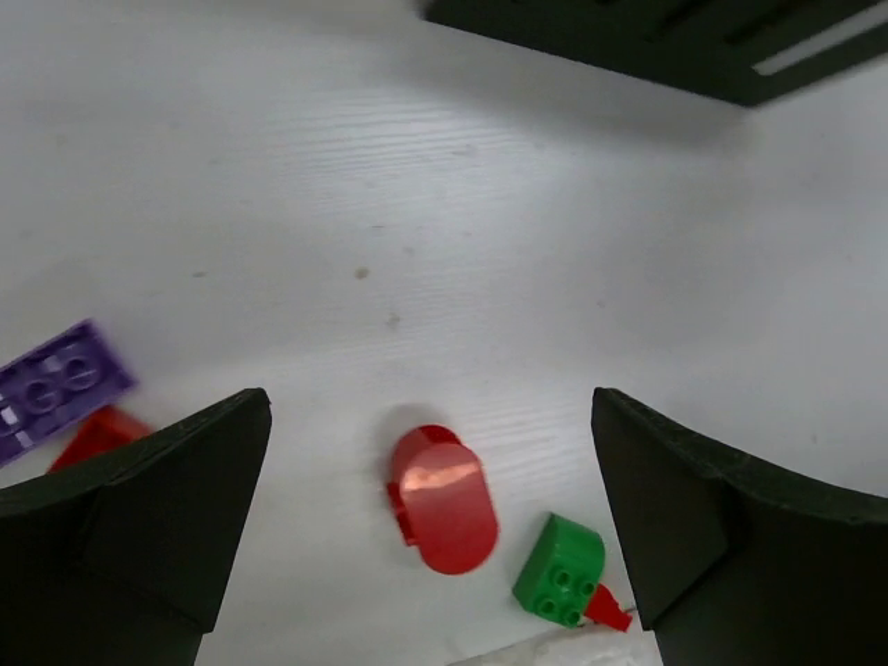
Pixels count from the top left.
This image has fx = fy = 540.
* **the green lego at (559, 576) tip-to-tip length:** 0.049 m
* **object width the green lego at (559, 576):** 0.035 m
* **the purple lego at (72, 375)/the green lego at (559, 576) closer to camera:** the purple lego
